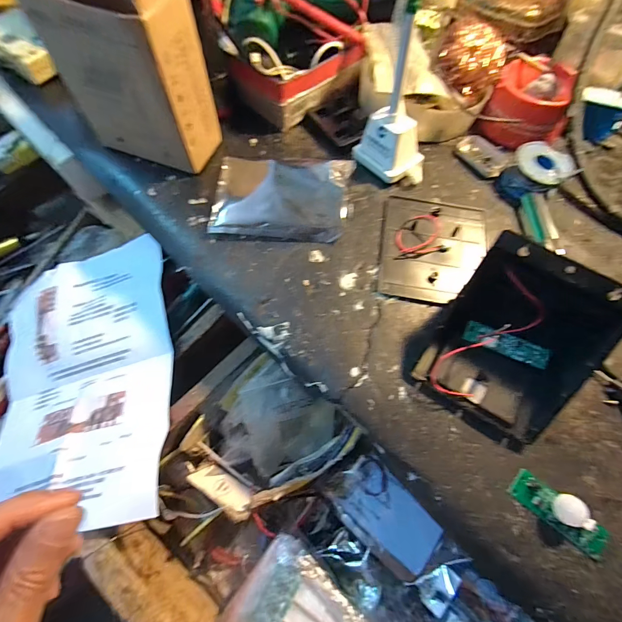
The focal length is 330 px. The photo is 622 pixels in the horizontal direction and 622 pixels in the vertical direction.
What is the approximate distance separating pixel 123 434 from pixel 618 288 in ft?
1.322

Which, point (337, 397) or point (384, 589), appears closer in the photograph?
point (337, 397)

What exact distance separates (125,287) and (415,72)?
373mm

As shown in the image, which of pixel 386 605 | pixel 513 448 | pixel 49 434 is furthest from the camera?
pixel 49 434

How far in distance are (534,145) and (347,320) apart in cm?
25.4

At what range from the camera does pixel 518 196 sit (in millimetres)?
316

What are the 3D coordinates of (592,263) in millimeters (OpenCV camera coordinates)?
(259, -44, 303)

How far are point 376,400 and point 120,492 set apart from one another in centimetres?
22.4

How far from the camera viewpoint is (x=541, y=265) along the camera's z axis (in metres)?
0.220

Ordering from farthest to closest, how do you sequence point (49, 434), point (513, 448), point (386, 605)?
point (49, 434), point (386, 605), point (513, 448)

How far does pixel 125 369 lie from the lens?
0.349 m

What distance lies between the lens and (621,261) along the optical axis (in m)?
0.303

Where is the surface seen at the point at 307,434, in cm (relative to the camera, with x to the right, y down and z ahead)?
(-0.3, 12.6, 33.7)

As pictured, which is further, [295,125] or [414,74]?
[295,125]

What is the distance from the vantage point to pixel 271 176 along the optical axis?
0.313m

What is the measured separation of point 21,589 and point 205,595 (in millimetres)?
239

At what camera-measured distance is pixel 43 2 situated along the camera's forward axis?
23.1 cm

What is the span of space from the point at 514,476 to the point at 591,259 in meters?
0.212

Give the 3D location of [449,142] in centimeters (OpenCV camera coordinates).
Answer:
(15.0, -18.2, 35.7)

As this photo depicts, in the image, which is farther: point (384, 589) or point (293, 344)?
point (384, 589)

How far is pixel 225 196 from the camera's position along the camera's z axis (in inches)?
12.24

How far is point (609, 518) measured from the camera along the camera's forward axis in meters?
0.222

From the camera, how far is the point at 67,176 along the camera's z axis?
356 millimetres
